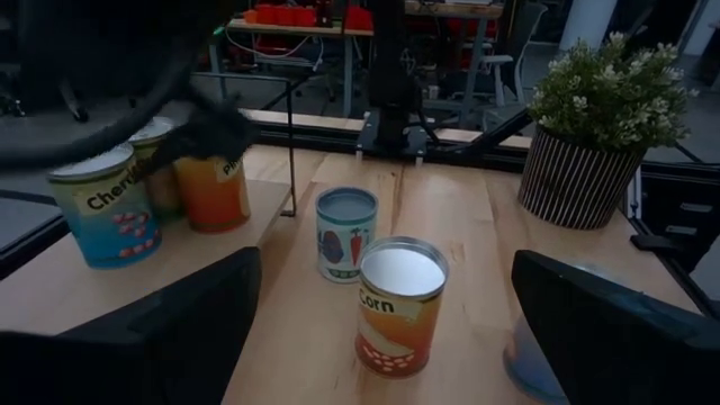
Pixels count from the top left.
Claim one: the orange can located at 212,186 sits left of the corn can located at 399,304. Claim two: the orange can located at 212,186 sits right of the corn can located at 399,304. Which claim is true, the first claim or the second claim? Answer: the first claim
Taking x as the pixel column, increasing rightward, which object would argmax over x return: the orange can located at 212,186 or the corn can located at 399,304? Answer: the corn can
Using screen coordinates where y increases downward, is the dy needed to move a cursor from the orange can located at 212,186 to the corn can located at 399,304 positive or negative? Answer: positive
